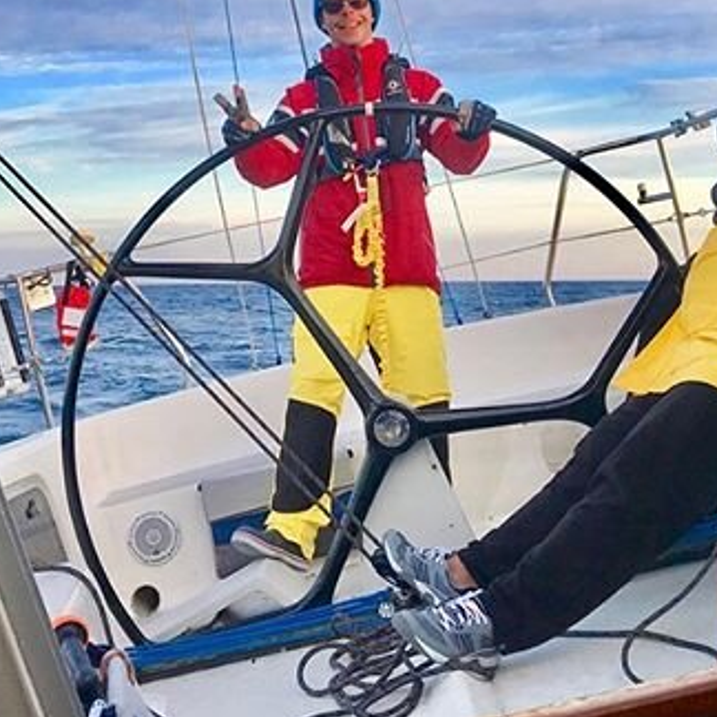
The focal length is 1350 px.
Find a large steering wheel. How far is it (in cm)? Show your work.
Location: (366, 390)
Edges: (60, 417), (671, 253)
Size in the image = sqrt((671 - 60)**2 + (417 - 253)**2) = 633 px
True size ~ 154.4 cm
Distance = focal length * true size / size in the image = 1350 * 154.4 / 633 = 329.3 cm
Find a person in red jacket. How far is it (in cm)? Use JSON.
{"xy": [357, 242], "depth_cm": 343.5}
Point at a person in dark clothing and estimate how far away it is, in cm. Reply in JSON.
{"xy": [656, 423], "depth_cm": 286.8}
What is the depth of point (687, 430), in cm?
285.0
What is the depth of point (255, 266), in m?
3.285
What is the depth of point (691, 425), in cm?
284.8
